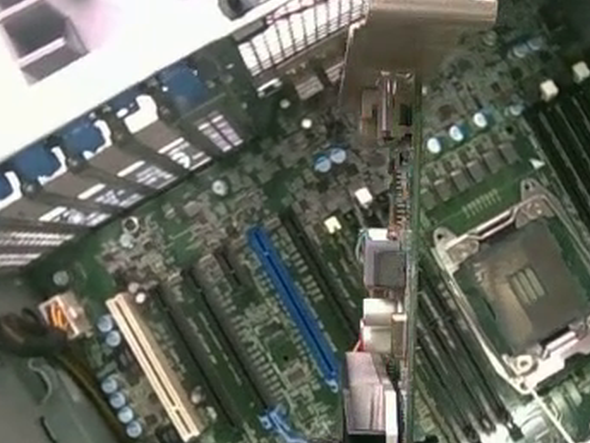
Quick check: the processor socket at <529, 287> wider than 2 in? yes
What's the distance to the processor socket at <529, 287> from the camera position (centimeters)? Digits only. 37.1
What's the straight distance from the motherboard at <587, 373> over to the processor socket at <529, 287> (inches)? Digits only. 2.3
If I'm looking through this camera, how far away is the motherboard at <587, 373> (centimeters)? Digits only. 37.1
